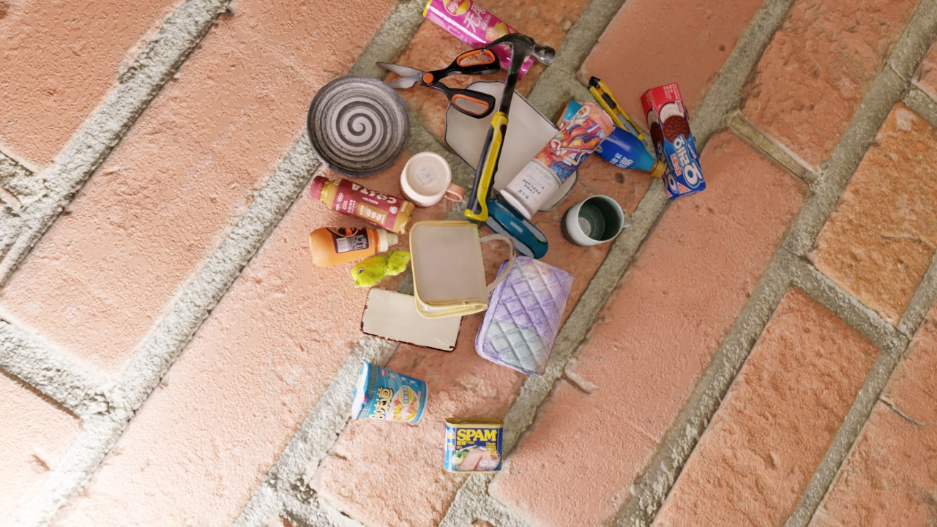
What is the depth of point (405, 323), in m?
1.101
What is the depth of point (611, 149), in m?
1.191
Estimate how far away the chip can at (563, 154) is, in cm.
114.5
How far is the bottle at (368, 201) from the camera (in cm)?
114.2
